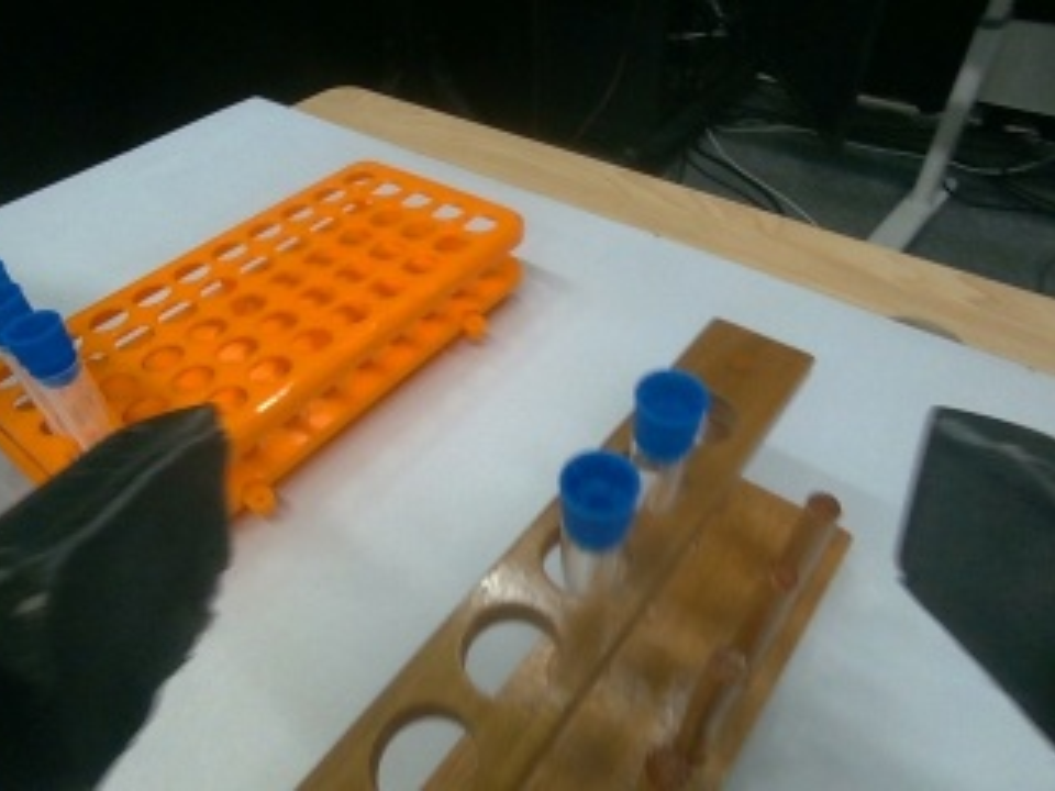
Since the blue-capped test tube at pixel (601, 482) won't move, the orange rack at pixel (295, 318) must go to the right in the image to meet it.
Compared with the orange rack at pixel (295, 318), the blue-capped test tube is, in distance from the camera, closer.
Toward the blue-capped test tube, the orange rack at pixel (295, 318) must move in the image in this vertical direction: down.
